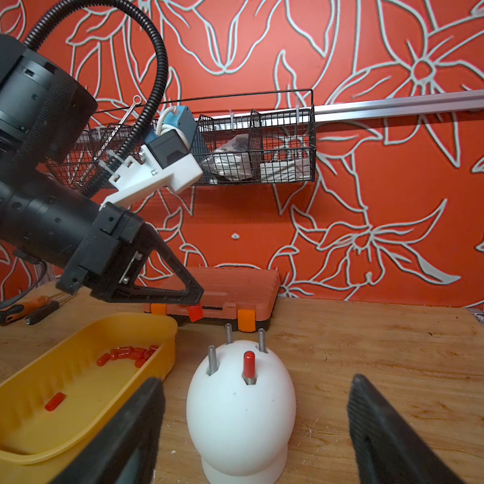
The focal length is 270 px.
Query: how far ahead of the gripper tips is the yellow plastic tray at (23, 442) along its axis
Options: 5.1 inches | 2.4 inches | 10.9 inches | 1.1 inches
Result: 5.1 inches
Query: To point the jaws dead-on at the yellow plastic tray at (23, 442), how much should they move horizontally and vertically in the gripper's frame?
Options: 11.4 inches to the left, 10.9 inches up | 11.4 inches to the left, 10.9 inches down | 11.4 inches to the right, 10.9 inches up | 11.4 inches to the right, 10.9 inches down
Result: 11.4 inches to the left, 10.9 inches down
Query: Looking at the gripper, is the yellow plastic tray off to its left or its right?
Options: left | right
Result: left
